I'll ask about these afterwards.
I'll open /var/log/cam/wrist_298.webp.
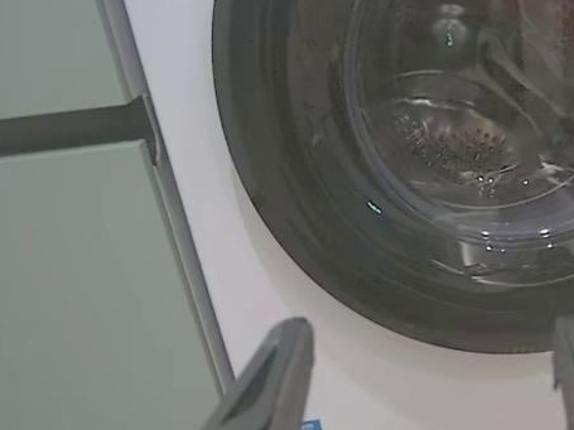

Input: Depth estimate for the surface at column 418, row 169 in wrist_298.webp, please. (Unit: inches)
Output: 22.3 in
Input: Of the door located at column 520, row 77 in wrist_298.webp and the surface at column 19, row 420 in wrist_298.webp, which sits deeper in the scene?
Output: the surface at column 19, row 420 in wrist_298.webp
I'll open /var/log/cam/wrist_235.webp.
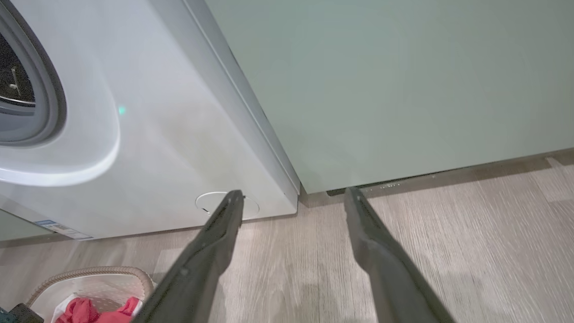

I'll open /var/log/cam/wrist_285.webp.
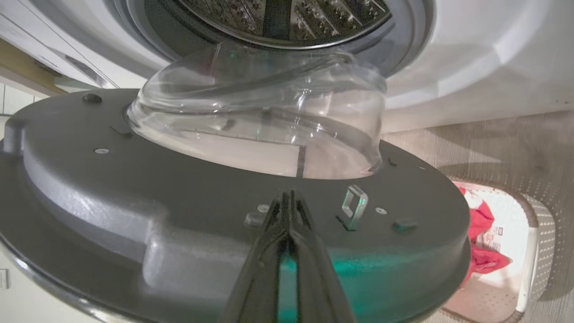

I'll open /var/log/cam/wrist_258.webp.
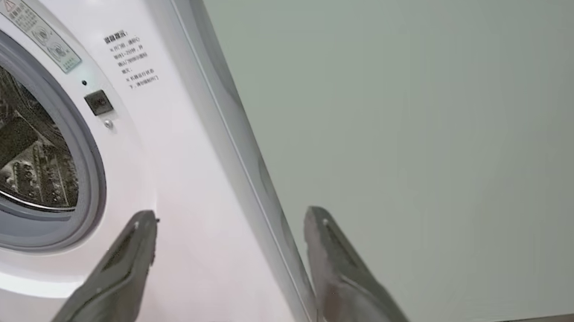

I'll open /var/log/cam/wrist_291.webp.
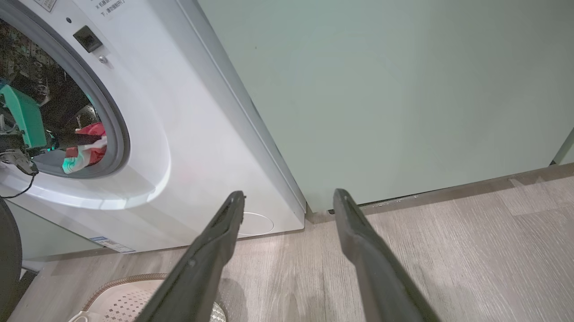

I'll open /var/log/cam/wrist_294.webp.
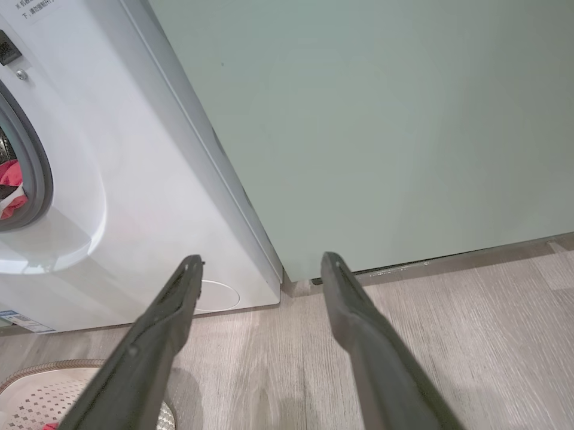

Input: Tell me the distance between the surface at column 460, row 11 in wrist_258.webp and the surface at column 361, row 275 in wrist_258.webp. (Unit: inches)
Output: 10.3 in
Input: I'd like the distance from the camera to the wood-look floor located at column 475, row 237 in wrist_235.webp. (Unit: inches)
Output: 14.8 in
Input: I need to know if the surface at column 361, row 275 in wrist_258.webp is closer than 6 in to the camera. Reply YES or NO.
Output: YES
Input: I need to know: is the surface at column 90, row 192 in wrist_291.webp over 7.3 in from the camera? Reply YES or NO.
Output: YES
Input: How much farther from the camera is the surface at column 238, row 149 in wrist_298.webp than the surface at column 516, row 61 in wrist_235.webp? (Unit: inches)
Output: 11.6 in
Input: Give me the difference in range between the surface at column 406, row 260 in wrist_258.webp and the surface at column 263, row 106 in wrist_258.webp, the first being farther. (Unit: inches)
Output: 4.1 in
